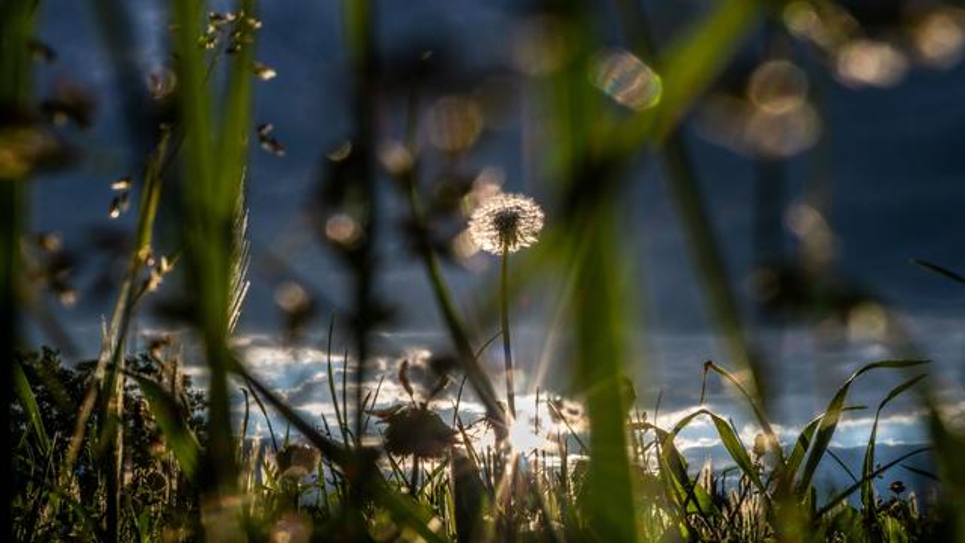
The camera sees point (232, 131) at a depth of 0.530m.
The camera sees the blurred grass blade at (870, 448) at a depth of 0.947m.
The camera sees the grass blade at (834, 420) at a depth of 0.846m.
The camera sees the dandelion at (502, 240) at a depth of 0.823m.
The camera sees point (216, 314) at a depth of 0.505m.
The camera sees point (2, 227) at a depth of 0.520m.
